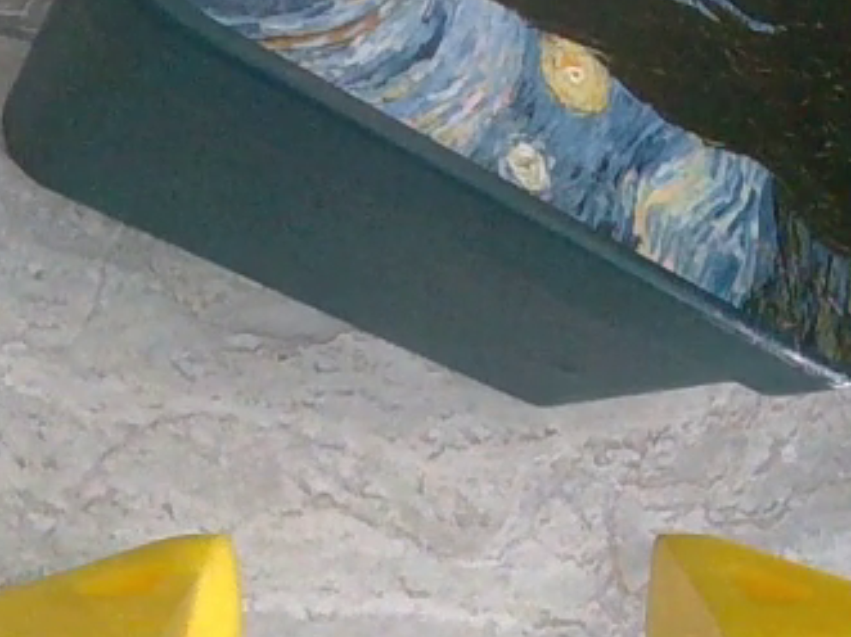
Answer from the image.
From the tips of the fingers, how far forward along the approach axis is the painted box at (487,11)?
Estimated 55 millimetres.

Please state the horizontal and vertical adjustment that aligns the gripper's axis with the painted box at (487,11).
The gripper should go 7 millimetres to the right and 39 millimetres up.

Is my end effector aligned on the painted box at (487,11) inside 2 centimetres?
no

